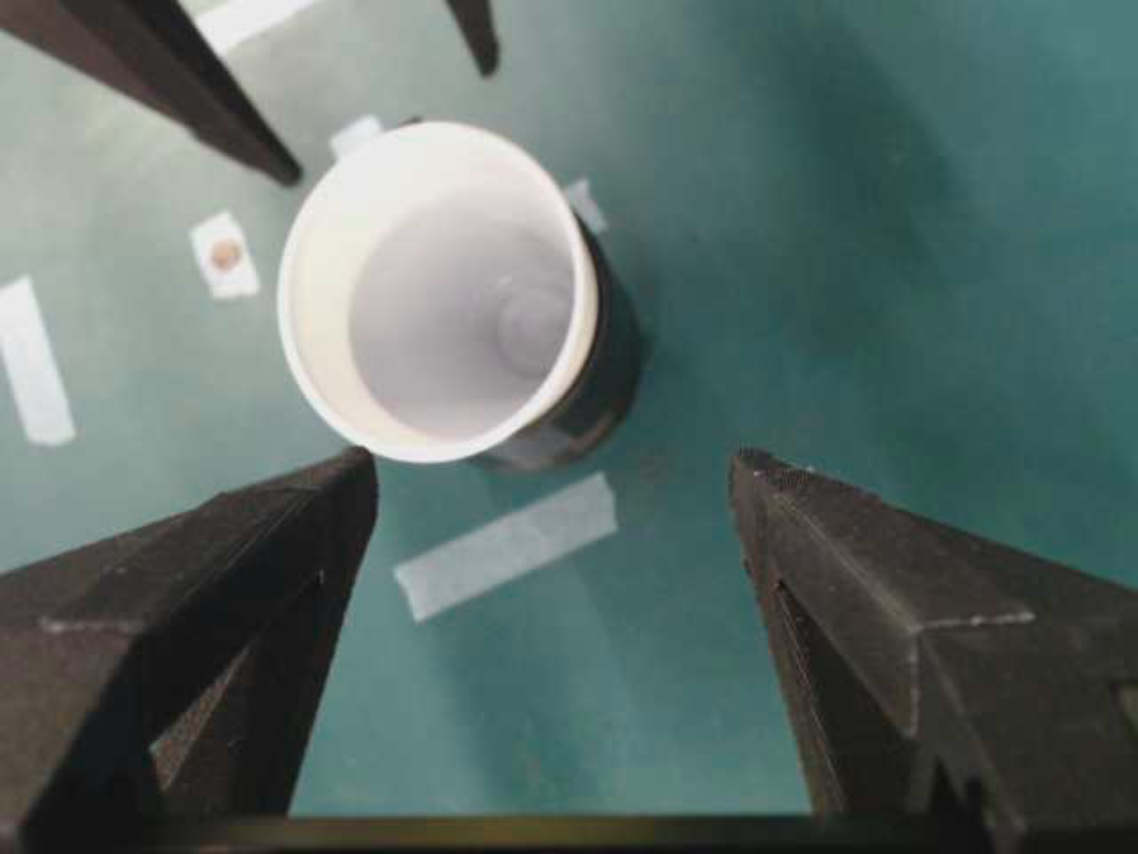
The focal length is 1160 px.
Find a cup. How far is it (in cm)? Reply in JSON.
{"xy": [456, 315], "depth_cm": 34.1}
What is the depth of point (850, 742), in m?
0.12
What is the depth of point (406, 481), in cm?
36.2
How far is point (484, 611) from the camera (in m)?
0.35
